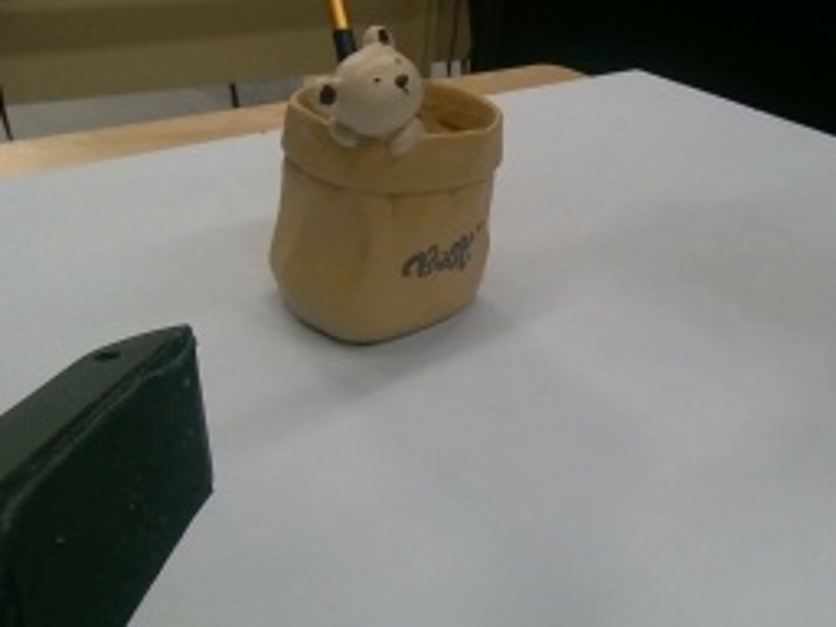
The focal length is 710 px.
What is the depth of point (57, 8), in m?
1.311
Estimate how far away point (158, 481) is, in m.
0.079
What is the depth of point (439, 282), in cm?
25.8
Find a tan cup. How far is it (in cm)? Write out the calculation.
Pixel: (380, 236)
Edges: (283, 201), (487, 222)
Span in the image = √((487 − 283)² + (222 − 201)²) = 205 px
Actual span ≈ 7.3 cm
Distance = focal length × actual span / span in the image = 710 × 7.3 / 205 = 25.3 cm
